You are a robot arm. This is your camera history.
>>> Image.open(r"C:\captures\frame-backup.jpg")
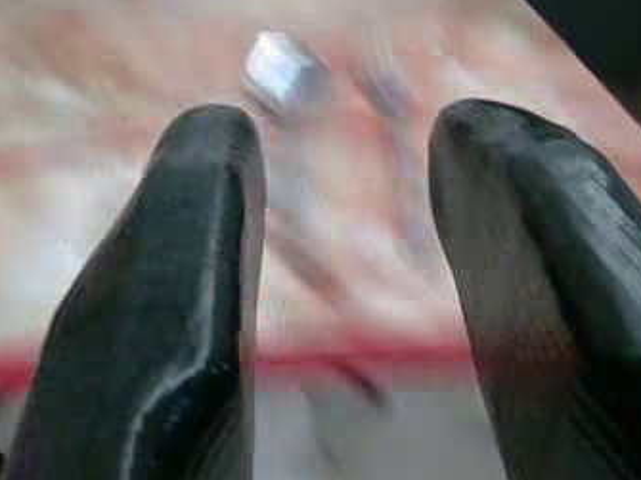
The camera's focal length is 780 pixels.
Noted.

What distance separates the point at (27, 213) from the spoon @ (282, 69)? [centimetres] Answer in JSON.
{"answer_cm": 15.1}

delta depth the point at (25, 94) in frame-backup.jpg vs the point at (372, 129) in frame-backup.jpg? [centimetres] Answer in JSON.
{"answer_cm": 7.5}

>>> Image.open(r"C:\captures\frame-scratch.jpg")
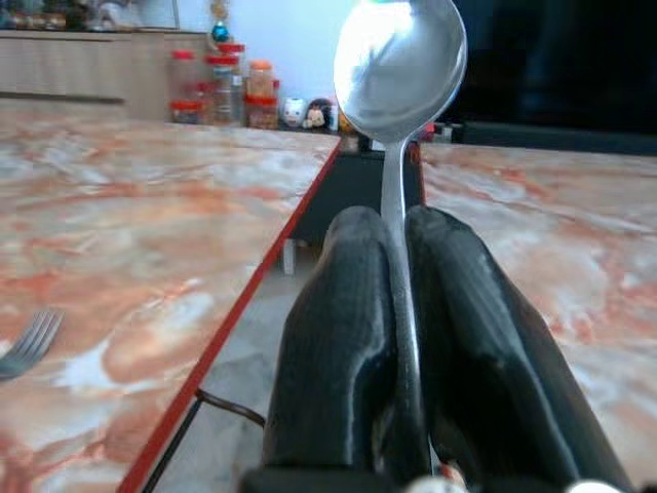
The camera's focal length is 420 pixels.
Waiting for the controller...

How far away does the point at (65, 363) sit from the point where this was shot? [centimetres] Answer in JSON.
{"answer_cm": 26.2}

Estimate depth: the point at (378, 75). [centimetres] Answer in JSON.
{"answer_cm": 12.7}

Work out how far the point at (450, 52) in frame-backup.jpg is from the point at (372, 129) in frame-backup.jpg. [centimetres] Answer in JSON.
{"answer_cm": 11.1}

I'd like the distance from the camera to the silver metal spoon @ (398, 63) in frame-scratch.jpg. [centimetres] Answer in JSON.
{"answer_cm": 12.5}

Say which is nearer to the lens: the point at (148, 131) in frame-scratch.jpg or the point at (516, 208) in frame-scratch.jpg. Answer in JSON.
{"answer": "point at (516, 208) in frame-scratch.jpg"}

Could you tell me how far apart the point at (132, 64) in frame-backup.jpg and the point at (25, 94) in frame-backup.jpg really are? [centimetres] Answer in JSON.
{"answer_cm": 6.9}

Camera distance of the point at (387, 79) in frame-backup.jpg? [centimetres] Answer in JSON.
{"answer_cm": 42.0}

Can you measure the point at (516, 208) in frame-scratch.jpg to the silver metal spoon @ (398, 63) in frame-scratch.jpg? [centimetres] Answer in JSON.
{"answer_cm": 45.7}

